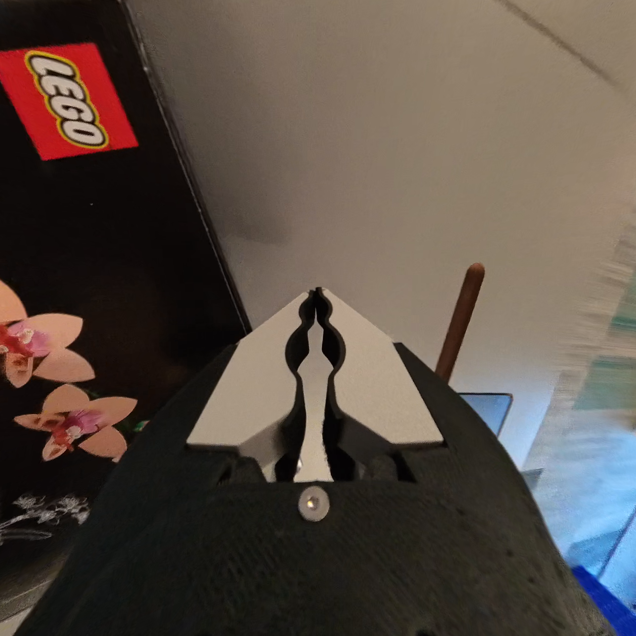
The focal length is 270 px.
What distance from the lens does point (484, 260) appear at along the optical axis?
0.220 metres

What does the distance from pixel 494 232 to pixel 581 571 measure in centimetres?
415.0

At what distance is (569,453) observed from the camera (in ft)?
6.274

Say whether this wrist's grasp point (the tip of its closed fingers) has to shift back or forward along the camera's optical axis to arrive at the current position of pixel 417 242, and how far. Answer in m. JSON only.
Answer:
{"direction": "forward", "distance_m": 0.043}

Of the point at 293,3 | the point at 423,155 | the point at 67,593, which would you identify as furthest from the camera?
the point at 423,155

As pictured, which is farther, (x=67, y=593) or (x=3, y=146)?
(x=3, y=146)

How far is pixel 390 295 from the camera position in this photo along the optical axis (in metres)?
0.202

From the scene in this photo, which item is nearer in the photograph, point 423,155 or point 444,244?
point 423,155

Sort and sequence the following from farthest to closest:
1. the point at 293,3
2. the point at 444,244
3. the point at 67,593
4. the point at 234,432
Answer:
the point at 444,244, the point at 293,3, the point at 234,432, the point at 67,593

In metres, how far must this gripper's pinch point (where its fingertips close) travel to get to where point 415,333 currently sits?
0.108

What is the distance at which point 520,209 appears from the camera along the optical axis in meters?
0.217

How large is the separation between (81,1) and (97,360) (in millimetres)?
102

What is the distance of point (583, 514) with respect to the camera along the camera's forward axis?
7.515 ft

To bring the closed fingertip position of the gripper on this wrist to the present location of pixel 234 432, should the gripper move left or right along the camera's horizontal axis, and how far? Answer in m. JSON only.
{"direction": "left", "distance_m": 0.019}

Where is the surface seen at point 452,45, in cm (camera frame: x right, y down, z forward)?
(8.4, -16.9, 16.6)

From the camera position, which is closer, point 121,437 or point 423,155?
point 121,437

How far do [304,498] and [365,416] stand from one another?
0.025 metres

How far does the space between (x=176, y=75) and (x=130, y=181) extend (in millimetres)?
88

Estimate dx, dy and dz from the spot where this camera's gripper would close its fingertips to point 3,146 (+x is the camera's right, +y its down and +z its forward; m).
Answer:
(-0.082, -0.032, -0.082)

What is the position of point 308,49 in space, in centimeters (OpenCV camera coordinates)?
(-0.5, -14.4, 14.3)

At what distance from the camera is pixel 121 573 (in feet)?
0.137

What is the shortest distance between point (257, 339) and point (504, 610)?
0.085 meters

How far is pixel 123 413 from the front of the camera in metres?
0.104

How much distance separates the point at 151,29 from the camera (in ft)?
0.402

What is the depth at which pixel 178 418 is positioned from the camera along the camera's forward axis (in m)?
0.071

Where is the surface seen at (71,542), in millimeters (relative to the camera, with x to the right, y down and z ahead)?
(-102, 92, 110)
